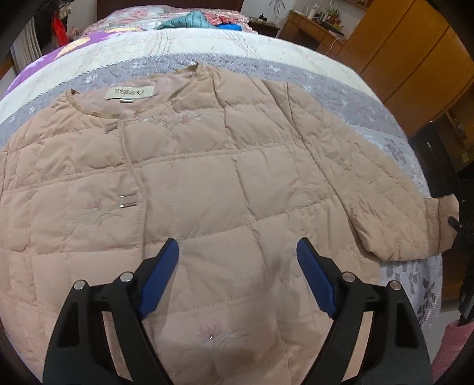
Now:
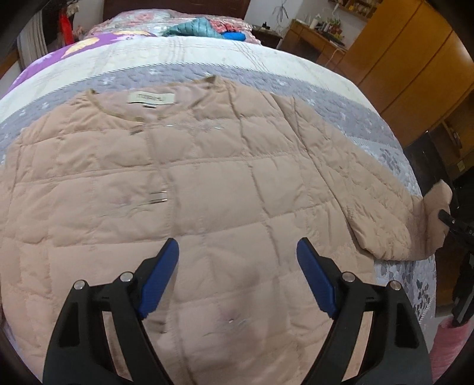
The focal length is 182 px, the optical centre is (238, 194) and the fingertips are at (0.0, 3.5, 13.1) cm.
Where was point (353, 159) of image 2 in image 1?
[356, 149]
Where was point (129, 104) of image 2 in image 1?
[106, 100]
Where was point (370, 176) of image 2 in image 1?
[375, 168]
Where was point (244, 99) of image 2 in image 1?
[230, 86]
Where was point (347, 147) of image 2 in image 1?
[349, 136]
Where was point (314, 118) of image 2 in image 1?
[311, 105]
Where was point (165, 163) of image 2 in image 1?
[138, 162]
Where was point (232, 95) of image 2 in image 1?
[216, 83]
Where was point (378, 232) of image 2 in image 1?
[384, 231]
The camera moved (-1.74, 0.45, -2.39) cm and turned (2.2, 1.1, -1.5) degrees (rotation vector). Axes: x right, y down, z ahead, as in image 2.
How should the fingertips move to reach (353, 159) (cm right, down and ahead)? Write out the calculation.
Match in image 1: (356, 149)
Lens distortion: too large to triangulate
Depth by eye ≈ 23.6 cm
Right of the camera ≈ 17.8 cm
Down from the camera ≈ -5.5 cm
Offset = (right, down, depth) - fingertips = (17.8, -5.5, 23.6) - (0.0, 3.5, 13.1) = (17.8, -9.0, 10.5) cm
Between the fingers? no
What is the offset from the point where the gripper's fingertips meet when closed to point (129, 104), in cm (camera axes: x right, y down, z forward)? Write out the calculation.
Match in image 1: (106, 100)
Lens distortion: too large to triangulate
Depth by eye ≈ 17.3 cm
Right of the camera ≈ -13.5 cm
Down from the camera ≈ -11.2 cm
Offset = (right, down, depth) - fingertips = (-13.5, -11.2, 17.3) - (0.0, 3.5, 13.1) = (-13.5, -14.7, 4.2) cm
Between the fingers? no
